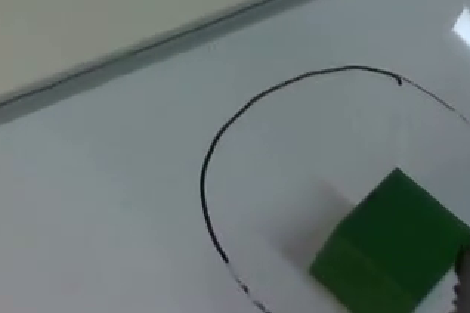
Prompt: A card covers exactly one half of the image, left or right. Which half must it be if the green cube at 393,248 is hidden?
Response: right

Prompt: To reach the green cube at 393,248 from the image centre, should the gripper move away from or towards the image's right edge?
Response: towards

